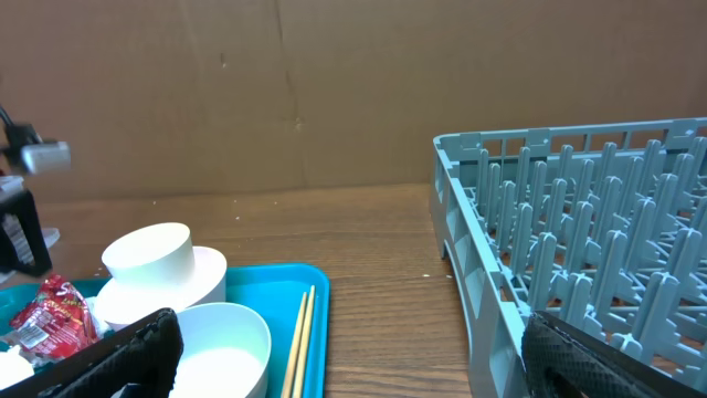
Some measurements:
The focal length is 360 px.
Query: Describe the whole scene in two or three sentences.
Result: On the left of a brown wood-grain surface is a blue tray with white dishes, a pair of chopsticks and a crumpled red wrapper. On the right stands a grey-blue plastic rack with rows of upright prongs. A plain brown wall or panel is behind them, and black gripper fingers reach in from the bottom edge.
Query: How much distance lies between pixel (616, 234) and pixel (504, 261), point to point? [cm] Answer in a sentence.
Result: Pixel (616, 234) and pixel (504, 261) sit about 14.5 cm from each other.
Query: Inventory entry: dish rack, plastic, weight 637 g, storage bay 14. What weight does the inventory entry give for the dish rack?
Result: 637 g
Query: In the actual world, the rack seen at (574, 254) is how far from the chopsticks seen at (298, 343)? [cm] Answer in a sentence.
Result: The rack seen at (574, 254) and the chopsticks seen at (298, 343) sit about 28.5 cm from each other.
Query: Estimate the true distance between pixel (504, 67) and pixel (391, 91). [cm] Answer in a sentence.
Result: In the real scene, pixel (504, 67) and pixel (391, 91) are separated by 17.3 cm, point to point.
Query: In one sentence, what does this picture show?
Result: A tray holding white dishes, chopsticks and a red wrapper sits on a wooden surface beside a plastic dish rack, with dark gripper fingers in the foreground.
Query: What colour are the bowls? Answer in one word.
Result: White
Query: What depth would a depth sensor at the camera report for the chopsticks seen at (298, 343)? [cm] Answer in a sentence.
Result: The chopsticks seen at (298, 343) lies at roughly 32.0 cm from the camera.
